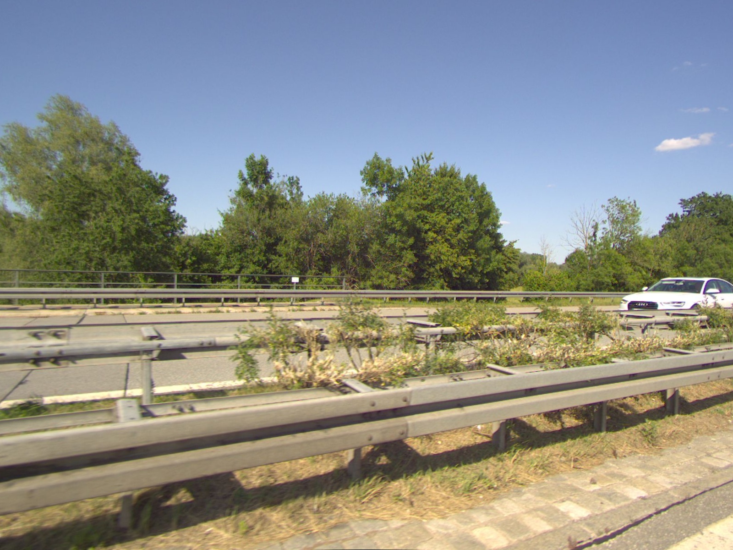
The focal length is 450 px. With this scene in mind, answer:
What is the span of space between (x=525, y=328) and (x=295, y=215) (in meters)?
28.2

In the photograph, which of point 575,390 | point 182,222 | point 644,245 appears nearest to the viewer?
point 575,390

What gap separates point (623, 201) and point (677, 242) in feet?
51.7

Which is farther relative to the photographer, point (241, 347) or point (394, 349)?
point (394, 349)

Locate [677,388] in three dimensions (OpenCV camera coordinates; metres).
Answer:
(3.81, 1.33, 5.48)

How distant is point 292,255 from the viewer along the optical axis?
1306 inches

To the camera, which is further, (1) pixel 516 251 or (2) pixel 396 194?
(1) pixel 516 251

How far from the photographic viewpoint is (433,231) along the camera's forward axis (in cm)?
3717

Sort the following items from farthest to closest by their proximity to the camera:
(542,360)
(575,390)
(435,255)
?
(435,255)
(542,360)
(575,390)

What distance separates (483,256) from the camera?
43853 mm

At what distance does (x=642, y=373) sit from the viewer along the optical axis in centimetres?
400

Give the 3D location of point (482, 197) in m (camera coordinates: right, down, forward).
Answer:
(11.38, -7.32, 44.35)

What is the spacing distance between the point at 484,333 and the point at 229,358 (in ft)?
8.64

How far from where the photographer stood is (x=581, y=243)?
61.0 metres

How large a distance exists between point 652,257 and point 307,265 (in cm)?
6280

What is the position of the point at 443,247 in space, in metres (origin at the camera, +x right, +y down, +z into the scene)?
(6.29, -2.12, 36.60)

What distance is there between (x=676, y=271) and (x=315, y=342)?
8751 cm

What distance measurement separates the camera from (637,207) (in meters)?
64.9

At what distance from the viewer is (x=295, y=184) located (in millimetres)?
54656

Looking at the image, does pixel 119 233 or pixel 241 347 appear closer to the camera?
pixel 241 347

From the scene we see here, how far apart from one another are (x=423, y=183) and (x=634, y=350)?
35285 mm

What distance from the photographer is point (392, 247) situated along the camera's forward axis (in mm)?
34623

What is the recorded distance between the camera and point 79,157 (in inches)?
1263
